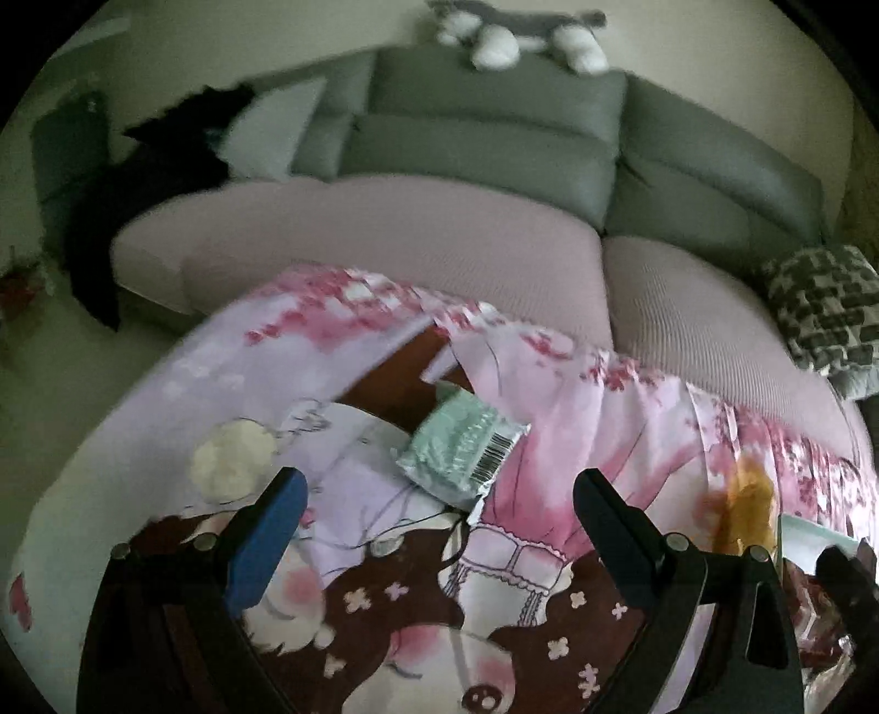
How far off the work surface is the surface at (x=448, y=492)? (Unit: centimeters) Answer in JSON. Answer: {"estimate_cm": 1.5}
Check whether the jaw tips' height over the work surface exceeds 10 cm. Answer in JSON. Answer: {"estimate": false}
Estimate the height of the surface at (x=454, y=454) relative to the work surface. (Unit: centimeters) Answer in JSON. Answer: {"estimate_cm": 2.7}
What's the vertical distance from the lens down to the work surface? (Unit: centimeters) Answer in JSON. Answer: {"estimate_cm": 18.3}
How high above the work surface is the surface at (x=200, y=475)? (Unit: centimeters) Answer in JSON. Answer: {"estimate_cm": 0.0}
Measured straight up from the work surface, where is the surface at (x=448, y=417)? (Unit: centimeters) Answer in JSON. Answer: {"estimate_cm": 2.8}
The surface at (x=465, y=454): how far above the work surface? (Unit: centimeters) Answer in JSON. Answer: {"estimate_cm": 2.7}
